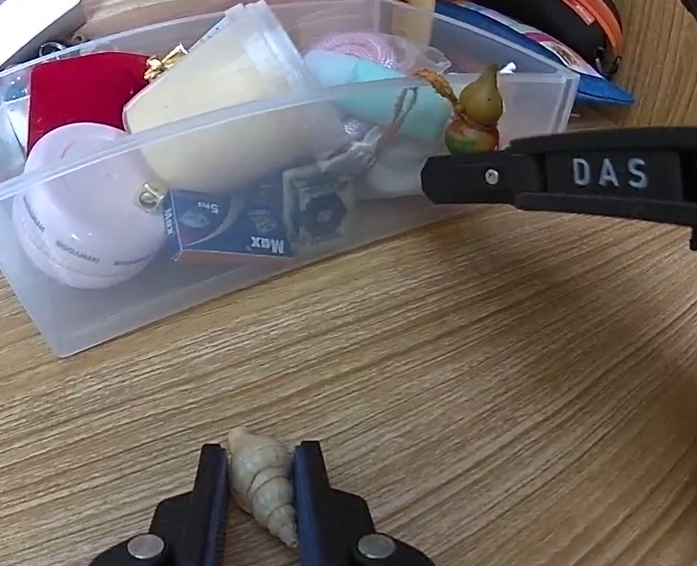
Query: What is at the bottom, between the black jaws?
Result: It is a pale spiral seashell.
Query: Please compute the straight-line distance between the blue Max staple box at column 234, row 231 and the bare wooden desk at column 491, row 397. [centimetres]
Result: Just about 10.4 cm.
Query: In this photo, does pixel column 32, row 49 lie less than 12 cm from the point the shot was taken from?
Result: No
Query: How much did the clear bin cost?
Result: Can't tell from the photo.
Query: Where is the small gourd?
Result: The gourd is at the right end of the clear plastic bin, next to the black arm marked DAS.
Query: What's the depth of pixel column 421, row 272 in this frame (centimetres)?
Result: Around 19.5 cm.
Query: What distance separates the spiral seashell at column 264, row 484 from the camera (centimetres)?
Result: Roughly 10.6 cm.
